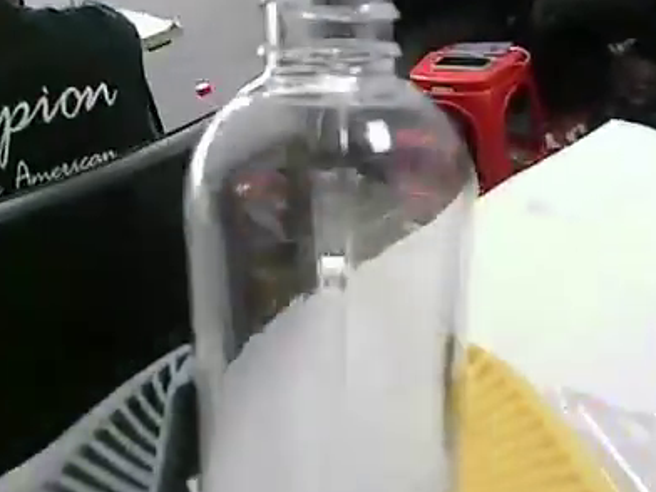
range to the spot at pixel [297, 221] - 10.1 centimeters.
farther item, the spot at pixel [56, 410] vs the spot at pixel [522, 456] - The spot at pixel [56, 410].
depth to the spot at pixel [255, 462] - 11.1 centimeters.
lens-to-spot at pixel [30, 444] distance - 76.2 centimeters.
the spot at pixel [598, 280] depth - 63.6 centimeters.
range to the spot at pixel [425, 0] - 235.7 centimeters.
